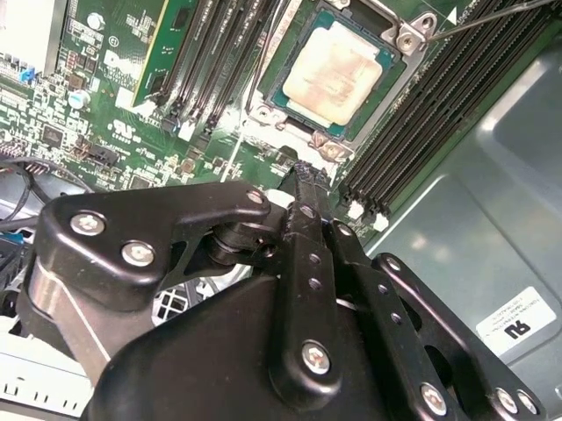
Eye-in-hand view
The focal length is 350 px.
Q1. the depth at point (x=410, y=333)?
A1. about 3.2 inches

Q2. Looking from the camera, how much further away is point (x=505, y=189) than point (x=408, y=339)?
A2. about 3.6 inches

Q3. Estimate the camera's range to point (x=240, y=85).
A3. about 7.6 inches

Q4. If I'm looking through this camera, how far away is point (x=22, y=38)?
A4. about 6.9 inches

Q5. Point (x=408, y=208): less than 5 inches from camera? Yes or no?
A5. no

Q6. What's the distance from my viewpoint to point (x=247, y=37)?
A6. about 7.1 inches

